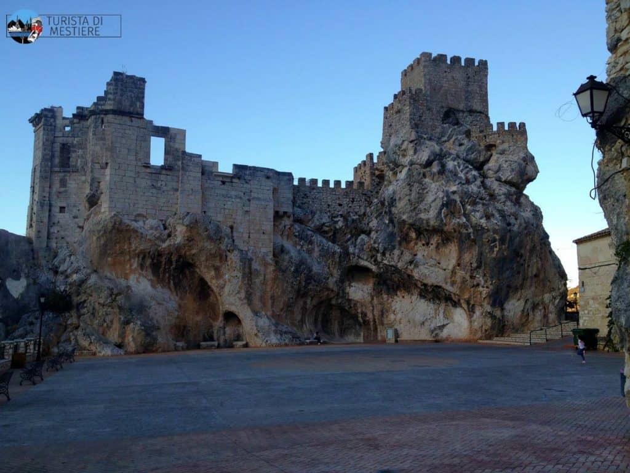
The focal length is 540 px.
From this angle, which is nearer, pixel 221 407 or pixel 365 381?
pixel 221 407

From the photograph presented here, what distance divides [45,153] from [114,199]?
4811 mm

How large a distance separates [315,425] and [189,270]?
2183cm

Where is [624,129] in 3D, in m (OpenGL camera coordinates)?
(3.67, 1.27, -6.38)

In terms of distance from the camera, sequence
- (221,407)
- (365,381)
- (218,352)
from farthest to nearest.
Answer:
1. (218,352)
2. (365,381)
3. (221,407)

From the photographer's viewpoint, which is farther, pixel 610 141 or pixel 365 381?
pixel 365 381

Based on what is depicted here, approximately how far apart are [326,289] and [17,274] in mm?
16356

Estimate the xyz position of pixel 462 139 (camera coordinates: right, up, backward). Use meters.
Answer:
(9.24, 6.05, -33.53)

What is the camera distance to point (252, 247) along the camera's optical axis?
31.0m

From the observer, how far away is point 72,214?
2867cm

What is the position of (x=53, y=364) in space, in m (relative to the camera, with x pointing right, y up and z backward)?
(-8.90, -4.37, -18.31)

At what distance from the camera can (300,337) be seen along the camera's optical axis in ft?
97.2

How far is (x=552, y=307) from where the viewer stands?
101 ft

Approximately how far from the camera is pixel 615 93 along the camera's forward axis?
22.0 feet

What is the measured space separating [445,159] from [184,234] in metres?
15.8

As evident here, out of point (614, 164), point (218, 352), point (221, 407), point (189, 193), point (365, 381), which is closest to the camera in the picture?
point (614, 164)

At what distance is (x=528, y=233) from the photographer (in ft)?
101

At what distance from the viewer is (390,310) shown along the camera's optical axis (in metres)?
33.2

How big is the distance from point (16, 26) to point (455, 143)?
2439cm

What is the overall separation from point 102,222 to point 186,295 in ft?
19.3

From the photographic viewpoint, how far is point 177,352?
25906 millimetres

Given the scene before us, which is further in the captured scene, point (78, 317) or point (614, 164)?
point (78, 317)

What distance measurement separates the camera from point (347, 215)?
34.6 metres
